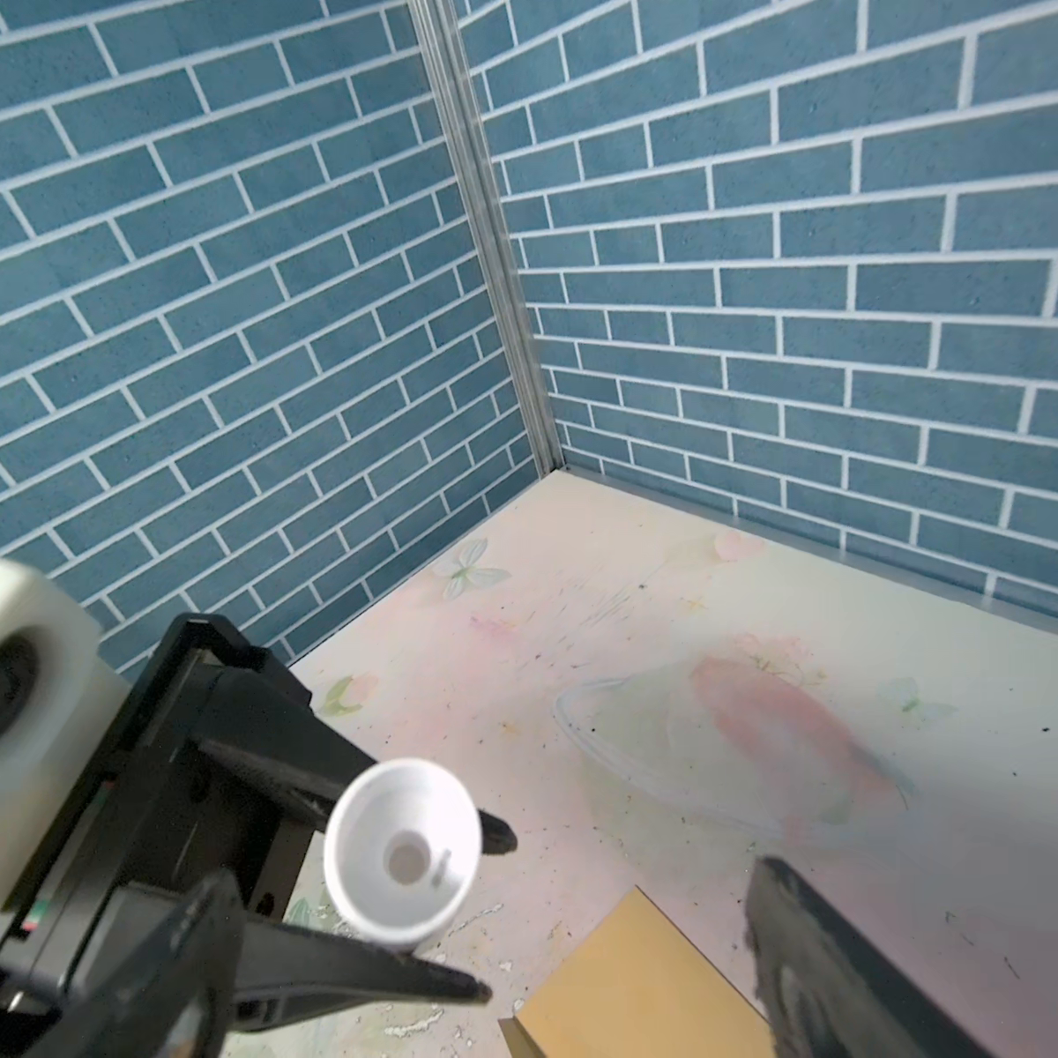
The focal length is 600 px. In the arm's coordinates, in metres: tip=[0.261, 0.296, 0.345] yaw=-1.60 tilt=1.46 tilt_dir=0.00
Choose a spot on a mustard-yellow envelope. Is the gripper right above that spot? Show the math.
Mustard-yellow envelope: at (634, 990)
Going straight down, the gripper lands: below the image
Offset right in the image ≈ -0.001 m
Offset up in the image ≈ 0.118 m
Image right, in the arm's axes = (cos(yaw), sin(yaw)) = (cos(-1.60), sin(-1.60)) = (-0.029, -1.000)
Image up, in the arm's axes = (-sin(yaw), cos(yaw)) = (1.000, -0.029)
Move = offset right × image right + offset up × image up = -0.001 × (-0.029, -1.000) + 0.118 × (1.000, -0.029) = (0.118, -0.002) m
Target = tip + move = (0.261, 0.296) + (0.118, -0.002) = (0.379, 0.294) m
Length of the move = √(0.118² + (-0.002)²) = 0.118 m
Lined up (within 0.02 m)? 0.118 ≥ 0.02, so no
